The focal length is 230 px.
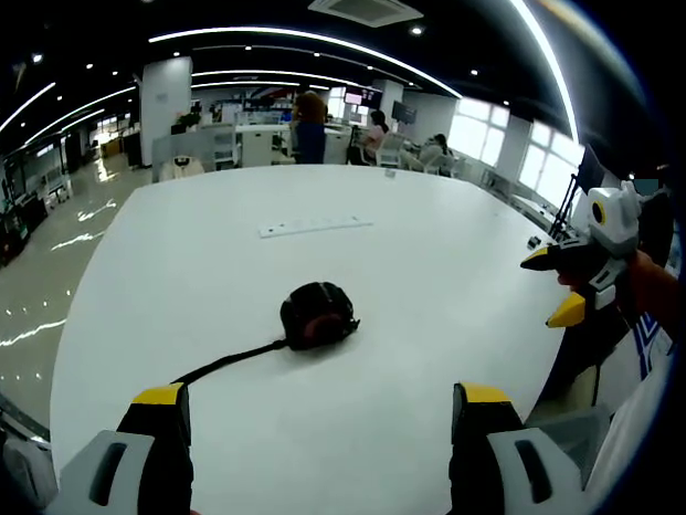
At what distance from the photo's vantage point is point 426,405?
0.794 feet

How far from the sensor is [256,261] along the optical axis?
414 millimetres

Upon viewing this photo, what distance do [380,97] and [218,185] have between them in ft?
11.592

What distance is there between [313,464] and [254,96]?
7397mm

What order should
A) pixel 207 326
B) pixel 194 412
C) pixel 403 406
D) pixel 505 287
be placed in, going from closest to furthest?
pixel 194 412, pixel 403 406, pixel 207 326, pixel 505 287

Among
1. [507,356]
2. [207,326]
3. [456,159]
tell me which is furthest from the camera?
[456,159]

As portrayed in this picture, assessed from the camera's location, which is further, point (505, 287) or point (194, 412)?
point (505, 287)

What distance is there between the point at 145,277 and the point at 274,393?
32.6cm

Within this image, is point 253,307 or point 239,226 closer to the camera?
point 253,307

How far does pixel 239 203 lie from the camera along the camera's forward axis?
1.979 feet

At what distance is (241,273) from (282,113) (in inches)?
228.61

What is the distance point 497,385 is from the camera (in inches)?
10.61

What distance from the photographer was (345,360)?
28.3 cm

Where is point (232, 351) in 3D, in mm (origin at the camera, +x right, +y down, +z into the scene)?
(-141, 120, 259)

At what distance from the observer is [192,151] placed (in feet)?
3.880

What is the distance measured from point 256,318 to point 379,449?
0.780 feet

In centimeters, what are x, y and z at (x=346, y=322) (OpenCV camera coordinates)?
(0.4, 8.0, 28.5)

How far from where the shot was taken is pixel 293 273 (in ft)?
1.324

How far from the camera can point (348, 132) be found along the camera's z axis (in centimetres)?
327.8

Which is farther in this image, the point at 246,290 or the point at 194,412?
the point at 246,290

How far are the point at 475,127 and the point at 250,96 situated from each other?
5.961 meters

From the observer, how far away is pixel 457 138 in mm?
4800

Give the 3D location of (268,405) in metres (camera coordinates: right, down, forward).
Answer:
(-0.081, 0.164, 0.215)
